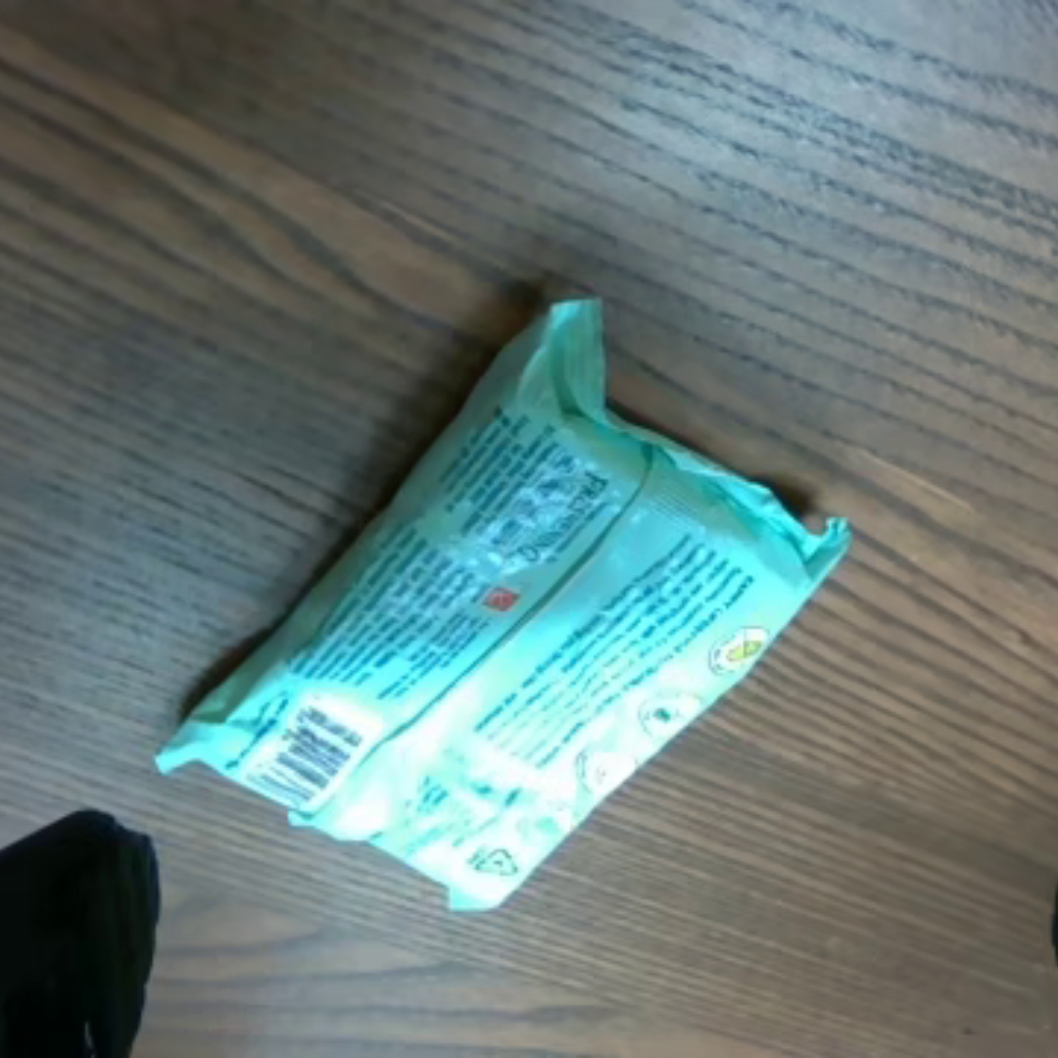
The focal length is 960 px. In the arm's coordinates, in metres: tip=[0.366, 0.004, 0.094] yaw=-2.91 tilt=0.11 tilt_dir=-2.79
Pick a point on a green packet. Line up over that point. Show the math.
Green packet: at (577, 574)
Where the gripper would land: (543, 546)
Offset right in the image ≈ 0.006 m
Offset up in the image ≈ -0.006 m
Image right, in the arm's axes = (cos(yaw), sin(yaw)) = (cos(-2.91), sin(-2.91)) = (-0.973, -0.230)
Image up, in the arm's axes = (-sin(yaw), cos(yaw)) = (0.230, -0.973)
Move = offset right × image right + offset up × image up = 0.006 × (-0.973, -0.230) + (-0.006) × (0.230, -0.973) = (-0.007, 0.004) m
Goal = tip + move = (0.366, 0.004) + (-0.007, 0.004) = (0.359, 0.008) m
Distance to move = √((-0.007)² + 0.004²) = 0.008 m
Lined up before moving (within 0.02 m)? 0.008 < 0.02, so yes
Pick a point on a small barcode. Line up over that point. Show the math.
Small barcode: at (321, 745)
Where the gripper would land: (543, 546)
Offset right in the image ≈ -0.043 m
Offset up in the image ≈ -0.046 m
Image right, in the arm's axes = (cos(yaw), sin(yaw)) = (cos(-2.91), sin(-2.91)) = (-0.973, -0.230)
Image up, in the arm's axes = (-sin(yaw), cos(yaw)) = (0.230, -0.973)
Move = offset right × image right + offset up × image up = -0.043 × (-0.973, -0.230) + (-0.046) × (0.230, -0.973) = (0.031, 0.055) m
Goal = tip + move = (0.366, 0.004) + (0.031, 0.055) = (0.397, 0.059) m
Distance to move = √(0.031² + 0.055²) = 0.063 m
Lined up before moving (within 0.02 m)? 0.063 ≥ 0.02, so no
